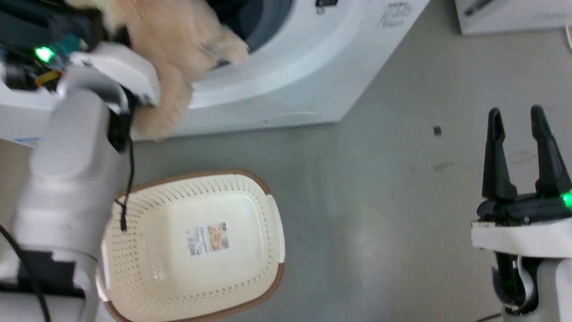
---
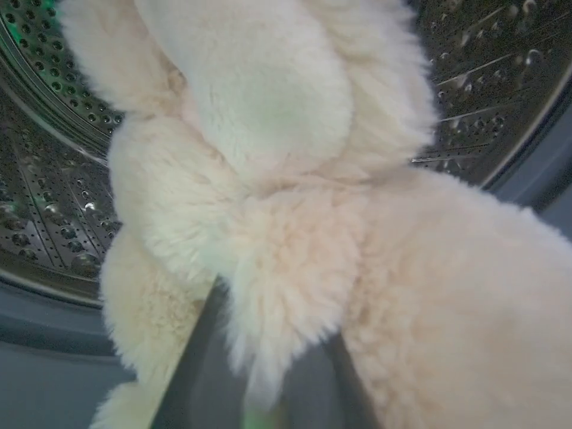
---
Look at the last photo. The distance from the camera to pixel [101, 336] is 15.7 centimeters.
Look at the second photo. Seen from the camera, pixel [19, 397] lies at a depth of 11.0 centimeters.
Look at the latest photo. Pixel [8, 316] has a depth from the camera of 12.8 centimeters.
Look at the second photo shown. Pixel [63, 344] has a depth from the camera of 13.9 centimeters.
